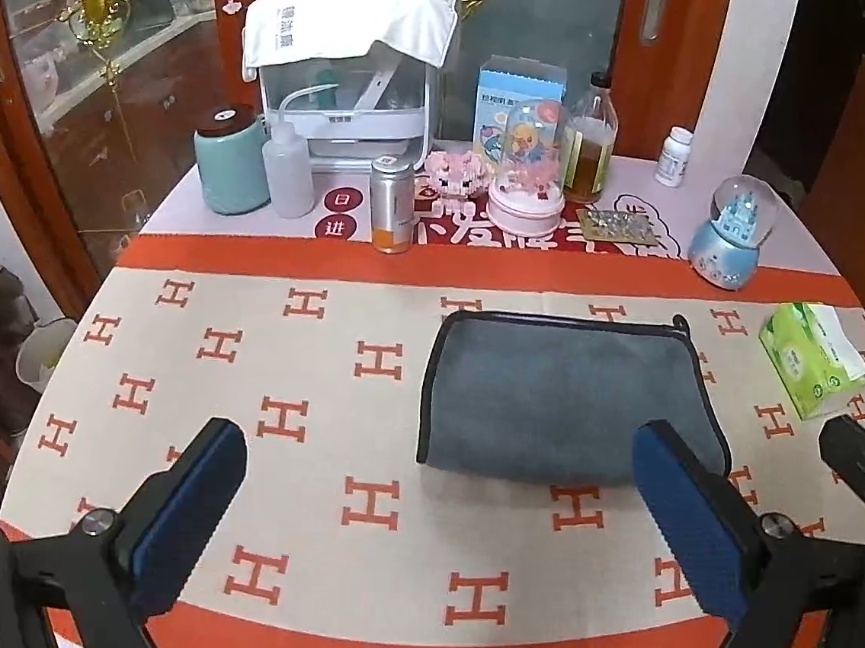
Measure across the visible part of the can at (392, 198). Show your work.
Actual size ≈ 11.9 cm
Edges: (392, 156), (392, 253)
Apparent size = 253 − 156 = 97 px
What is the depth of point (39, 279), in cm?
105.4
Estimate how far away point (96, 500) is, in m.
0.322
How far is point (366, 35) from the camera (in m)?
0.519
